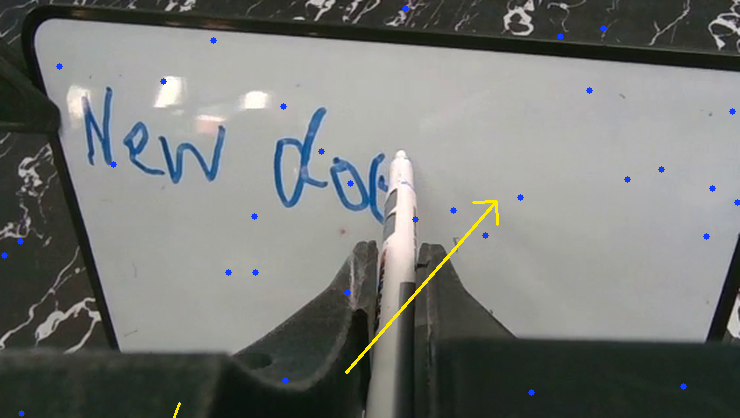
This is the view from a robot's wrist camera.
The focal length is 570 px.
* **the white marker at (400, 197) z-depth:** 0.172 metres
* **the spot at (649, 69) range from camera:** 0.178 metres
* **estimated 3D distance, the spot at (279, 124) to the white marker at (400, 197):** 0.080 metres
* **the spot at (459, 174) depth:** 0.218 metres
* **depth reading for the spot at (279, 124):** 0.231 metres
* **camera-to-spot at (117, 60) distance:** 0.241 metres
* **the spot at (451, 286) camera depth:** 0.107 metres
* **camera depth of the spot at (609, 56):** 0.180 metres
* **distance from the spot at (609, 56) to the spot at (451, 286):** 0.118 metres
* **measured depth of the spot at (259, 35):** 0.215 metres
